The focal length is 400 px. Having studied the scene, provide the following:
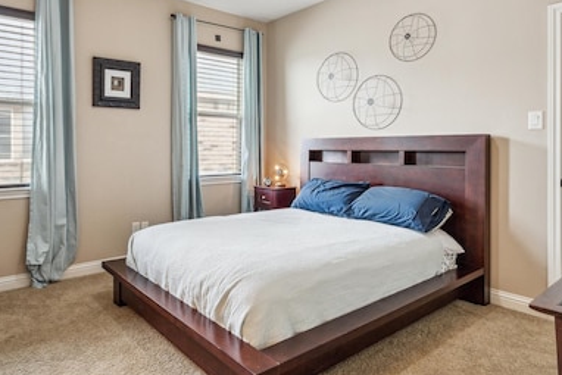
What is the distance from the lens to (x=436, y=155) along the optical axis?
11.5 ft

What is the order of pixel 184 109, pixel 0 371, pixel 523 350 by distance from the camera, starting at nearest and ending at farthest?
pixel 0 371, pixel 523 350, pixel 184 109

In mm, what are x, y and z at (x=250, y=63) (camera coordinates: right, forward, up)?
(-377, 4636, 1472)

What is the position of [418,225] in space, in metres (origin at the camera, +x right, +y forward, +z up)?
(0.95, 3.01, -0.26)

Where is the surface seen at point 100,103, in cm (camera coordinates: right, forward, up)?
(-167, 346, 78)

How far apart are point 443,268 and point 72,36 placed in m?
3.48

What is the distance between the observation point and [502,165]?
10.4 feet

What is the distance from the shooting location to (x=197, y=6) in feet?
13.6

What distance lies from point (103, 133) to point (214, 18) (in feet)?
6.05

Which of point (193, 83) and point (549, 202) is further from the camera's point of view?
point (193, 83)

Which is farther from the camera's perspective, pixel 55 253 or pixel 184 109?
pixel 184 109

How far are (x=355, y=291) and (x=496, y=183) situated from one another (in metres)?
1.64

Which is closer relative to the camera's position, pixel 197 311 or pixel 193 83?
pixel 197 311

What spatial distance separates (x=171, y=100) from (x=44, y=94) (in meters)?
1.25

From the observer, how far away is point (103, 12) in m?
3.42

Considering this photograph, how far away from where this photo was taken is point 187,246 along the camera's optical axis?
94.8 inches

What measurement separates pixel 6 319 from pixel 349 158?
314 cm

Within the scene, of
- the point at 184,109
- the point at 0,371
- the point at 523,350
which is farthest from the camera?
the point at 184,109

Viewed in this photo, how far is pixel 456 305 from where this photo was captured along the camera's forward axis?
3228 millimetres

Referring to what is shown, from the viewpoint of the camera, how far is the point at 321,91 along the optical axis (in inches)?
171

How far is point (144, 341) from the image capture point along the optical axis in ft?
7.78

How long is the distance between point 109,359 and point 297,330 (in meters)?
1.08

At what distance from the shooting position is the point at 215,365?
1964mm
